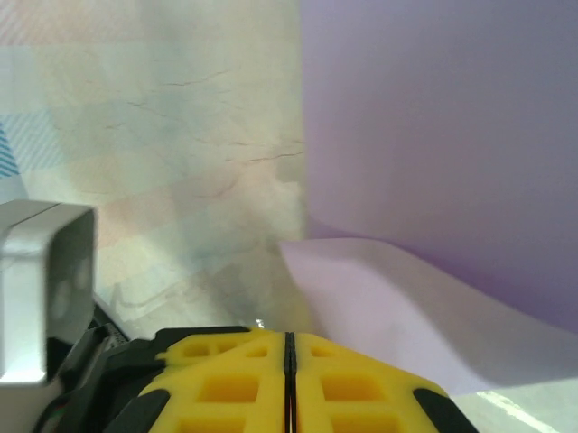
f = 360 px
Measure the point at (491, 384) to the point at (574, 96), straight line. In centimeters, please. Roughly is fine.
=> 8 centimeters
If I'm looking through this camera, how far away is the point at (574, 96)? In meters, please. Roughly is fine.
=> 0.06 meters
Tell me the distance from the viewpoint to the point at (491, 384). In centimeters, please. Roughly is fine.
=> 10 centimeters
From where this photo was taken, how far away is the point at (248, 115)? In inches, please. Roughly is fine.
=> 5 inches
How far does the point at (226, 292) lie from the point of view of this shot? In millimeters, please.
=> 186 millimeters
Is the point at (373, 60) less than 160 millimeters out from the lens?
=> yes
